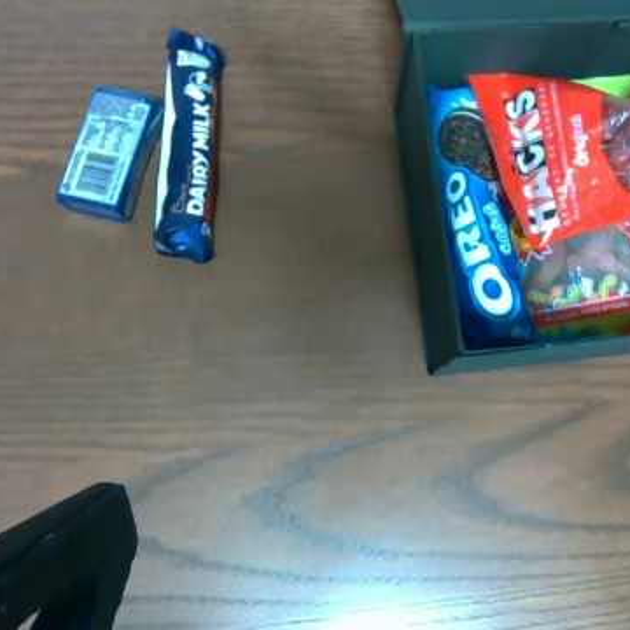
Operator: If you had to nudge the small blue packet at (x=196, y=62) into the gripper's reach, which direction, right or left, in the camera frame would you nudge it?
Robot: right
Operator: Relative to the small blue packet at (x=196, y=62), is the camera's pointing error a leftward one?
Robot: no
